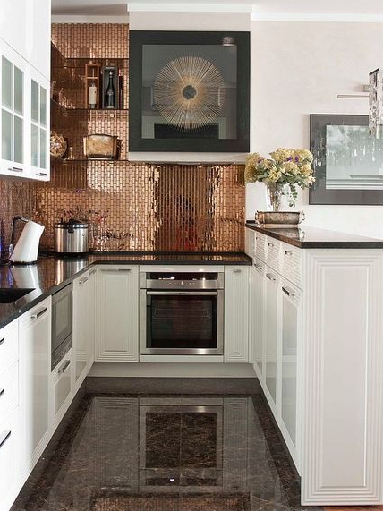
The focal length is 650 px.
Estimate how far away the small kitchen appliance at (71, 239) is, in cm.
487.1
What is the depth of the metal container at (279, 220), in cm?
445.3
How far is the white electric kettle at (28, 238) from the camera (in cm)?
418.0
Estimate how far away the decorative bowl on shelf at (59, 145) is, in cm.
506.6
